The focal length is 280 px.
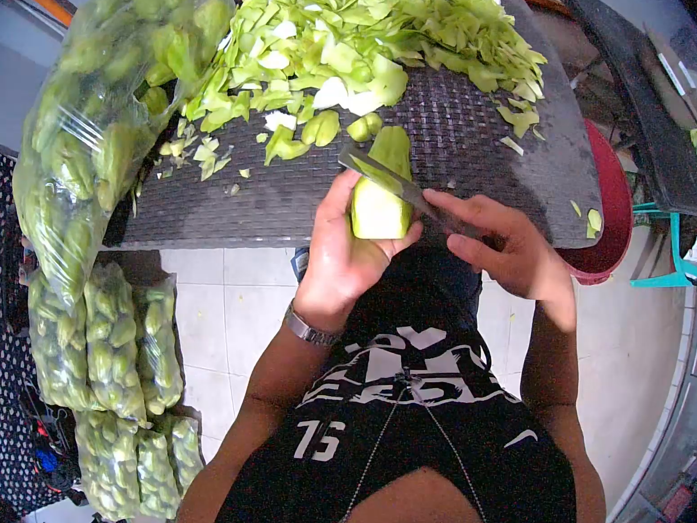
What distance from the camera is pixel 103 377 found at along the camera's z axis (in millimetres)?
637

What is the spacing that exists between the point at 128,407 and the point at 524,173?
1.310m

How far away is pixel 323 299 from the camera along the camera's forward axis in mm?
277

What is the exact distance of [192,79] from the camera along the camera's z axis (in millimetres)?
349

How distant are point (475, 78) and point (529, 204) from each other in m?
0.210

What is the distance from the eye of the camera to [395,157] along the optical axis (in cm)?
26.3

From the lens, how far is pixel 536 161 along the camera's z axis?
0.328m

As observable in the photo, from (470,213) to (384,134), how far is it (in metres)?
0.128

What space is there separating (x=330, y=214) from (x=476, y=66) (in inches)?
13.57

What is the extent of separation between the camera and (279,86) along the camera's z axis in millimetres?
358

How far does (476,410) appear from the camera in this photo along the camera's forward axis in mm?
227

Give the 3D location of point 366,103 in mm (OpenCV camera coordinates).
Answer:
(28, -225, 353)

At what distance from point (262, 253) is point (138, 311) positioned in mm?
593

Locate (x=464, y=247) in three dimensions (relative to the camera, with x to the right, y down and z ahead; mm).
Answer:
(109, -13, 247)

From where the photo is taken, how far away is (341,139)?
14.19 inches

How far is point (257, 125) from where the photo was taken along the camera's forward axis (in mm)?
372

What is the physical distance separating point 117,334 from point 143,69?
91.5cm

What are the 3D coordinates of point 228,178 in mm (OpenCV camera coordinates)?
(-176, -122, 371)
